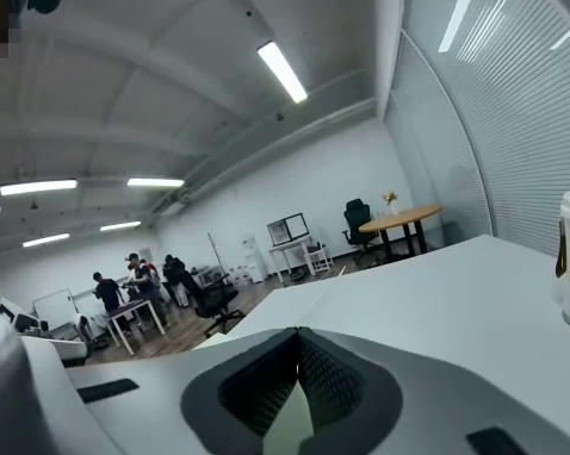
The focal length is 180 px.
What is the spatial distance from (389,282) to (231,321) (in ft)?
8.190

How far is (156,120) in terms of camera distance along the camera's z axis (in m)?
2.637

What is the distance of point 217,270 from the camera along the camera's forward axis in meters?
4.738

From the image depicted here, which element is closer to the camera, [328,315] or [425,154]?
[328,315]

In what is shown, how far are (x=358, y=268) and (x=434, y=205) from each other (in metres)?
1.465

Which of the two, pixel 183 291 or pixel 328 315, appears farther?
pixel 183 291

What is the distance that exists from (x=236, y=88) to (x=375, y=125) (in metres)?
2.631

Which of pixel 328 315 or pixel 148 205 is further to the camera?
pixel 148 205

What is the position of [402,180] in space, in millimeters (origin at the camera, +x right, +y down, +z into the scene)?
(2142, -899, 2906)

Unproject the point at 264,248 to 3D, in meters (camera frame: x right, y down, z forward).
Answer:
(-0.503, 0.500, 4.311)

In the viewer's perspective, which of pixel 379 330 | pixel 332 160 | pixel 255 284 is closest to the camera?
pixel 379 330

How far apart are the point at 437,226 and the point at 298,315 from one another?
2.508 meters

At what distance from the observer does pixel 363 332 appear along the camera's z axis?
34.7 cm

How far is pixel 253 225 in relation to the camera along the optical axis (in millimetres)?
4363

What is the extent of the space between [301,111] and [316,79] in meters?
0.788

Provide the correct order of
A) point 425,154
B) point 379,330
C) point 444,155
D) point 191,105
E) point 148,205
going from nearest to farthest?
point 379,330 → point 444,155 → point 425,154 → point 191,105 → point 148,205

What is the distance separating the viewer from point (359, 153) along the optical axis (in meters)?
3.219

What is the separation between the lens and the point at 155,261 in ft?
18.286

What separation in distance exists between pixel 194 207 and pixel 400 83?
543.9 cm

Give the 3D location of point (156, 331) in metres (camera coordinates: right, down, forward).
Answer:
(-2.552, 1.988, 2.841)

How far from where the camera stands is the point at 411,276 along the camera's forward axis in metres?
0.486

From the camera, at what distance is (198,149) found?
12.739 ft

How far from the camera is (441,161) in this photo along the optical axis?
142.0 centimetres
